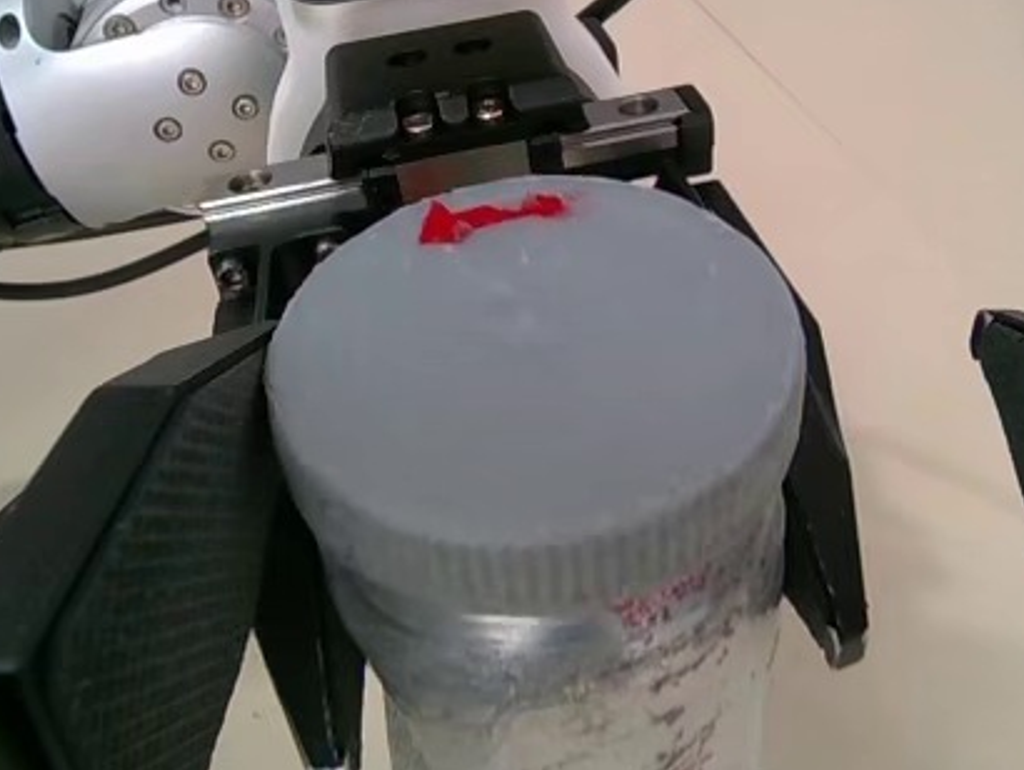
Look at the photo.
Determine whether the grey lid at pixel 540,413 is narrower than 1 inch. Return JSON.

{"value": false}

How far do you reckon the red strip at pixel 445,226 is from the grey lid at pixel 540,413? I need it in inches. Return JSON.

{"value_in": 1.1}

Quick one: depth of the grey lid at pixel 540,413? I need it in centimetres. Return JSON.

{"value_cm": 8.2}

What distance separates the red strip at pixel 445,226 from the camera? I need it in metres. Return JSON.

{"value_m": 0.103}

